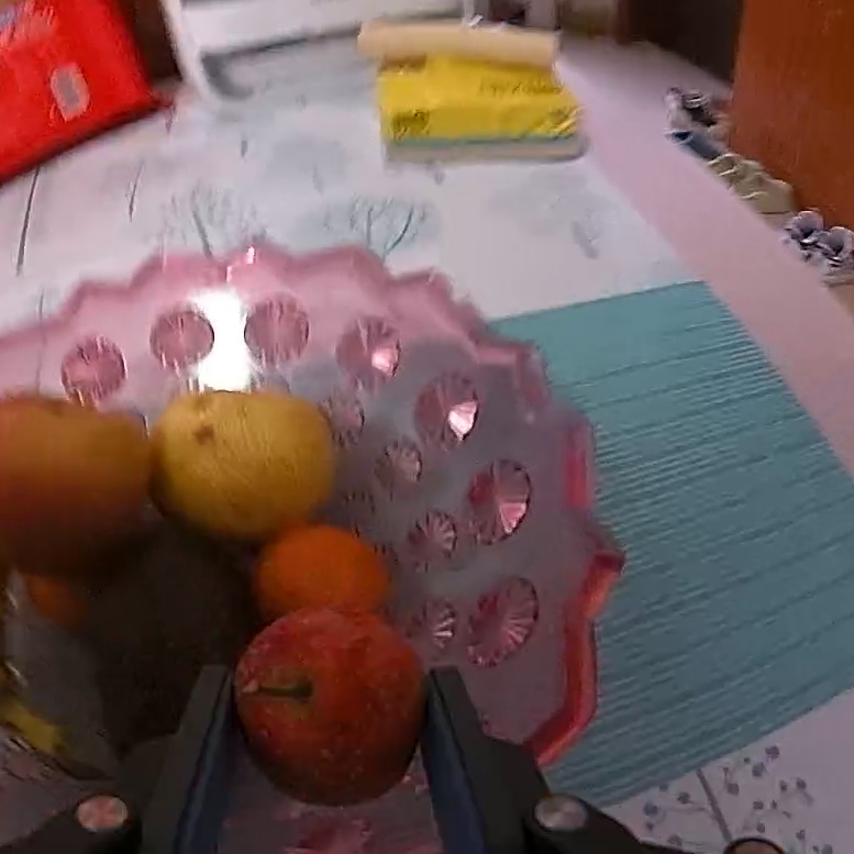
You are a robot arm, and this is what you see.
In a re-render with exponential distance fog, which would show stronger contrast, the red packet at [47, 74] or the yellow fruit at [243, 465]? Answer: the yellow fruit
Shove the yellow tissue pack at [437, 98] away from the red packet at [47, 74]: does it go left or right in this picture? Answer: right
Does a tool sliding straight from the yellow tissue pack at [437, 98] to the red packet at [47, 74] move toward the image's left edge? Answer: yes
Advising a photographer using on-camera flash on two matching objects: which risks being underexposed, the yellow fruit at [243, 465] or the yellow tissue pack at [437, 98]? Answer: the yellow tissue pack
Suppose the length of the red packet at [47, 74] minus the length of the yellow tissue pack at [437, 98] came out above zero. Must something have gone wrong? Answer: no
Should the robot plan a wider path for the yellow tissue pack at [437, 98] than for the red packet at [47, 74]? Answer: no
